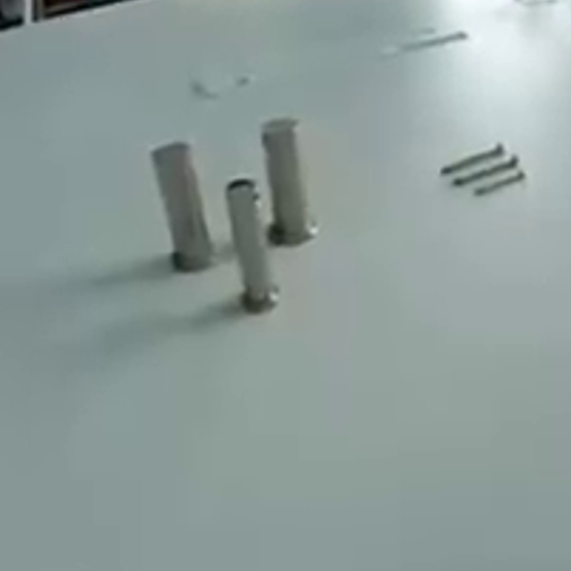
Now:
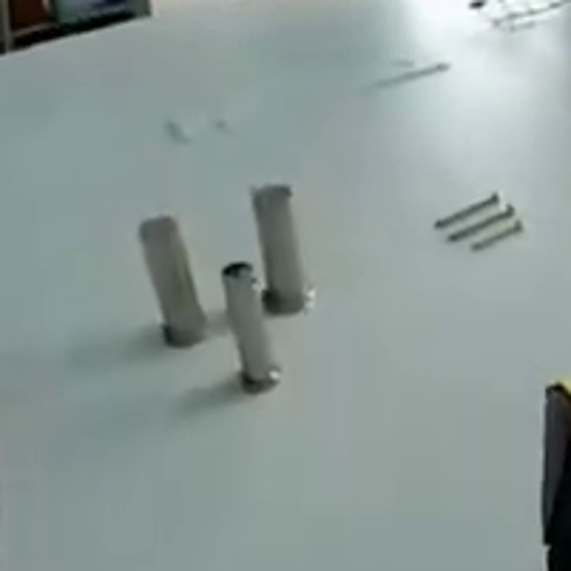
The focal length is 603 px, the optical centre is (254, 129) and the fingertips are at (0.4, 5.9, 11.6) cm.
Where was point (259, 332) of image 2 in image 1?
[261, 255]
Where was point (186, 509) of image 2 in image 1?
[180, 417]
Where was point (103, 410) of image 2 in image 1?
[109, 329]
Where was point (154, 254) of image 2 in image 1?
[168, 183]
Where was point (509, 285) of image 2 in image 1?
[512, 230]
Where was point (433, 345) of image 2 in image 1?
[432, 277]
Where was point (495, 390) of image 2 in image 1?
[496, 330]
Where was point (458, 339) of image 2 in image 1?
[457, 274]
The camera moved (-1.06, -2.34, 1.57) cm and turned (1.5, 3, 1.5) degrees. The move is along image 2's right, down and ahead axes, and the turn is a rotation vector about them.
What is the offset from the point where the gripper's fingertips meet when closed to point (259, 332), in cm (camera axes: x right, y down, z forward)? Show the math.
Same point in image 1: (261, 255)
Lens distortion: too large to triangulate
Depth by eye ≈ 24.0 cm
Right of the camera ≈ 0.2 cm
Down from the camera ≈ 8.4 cm
From the fingertips = (right, down, depth) − fingertips = (0.2, 8.4, 24.0) − (0.4, 5.9, 11.6) = (-0.2, 2.5, 12.4) cm
Between the fingers? no
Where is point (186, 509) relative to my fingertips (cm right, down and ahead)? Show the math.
Same point in image 1: (180, 417)
Lens distortion: too large to triangulate
Depth by eye ≈ 19.3 cm
Right of the camera ≈ -2.6 cm
Down from the camera ≈ 14.3 cm
From the fingertips = (right, down, depth) − fingertips = (-2.6, 14.3, 19.3) − (0.4, 5.9, 11.6) = (-3.0, 8.4, 7.7) cm
Between the fingers? no
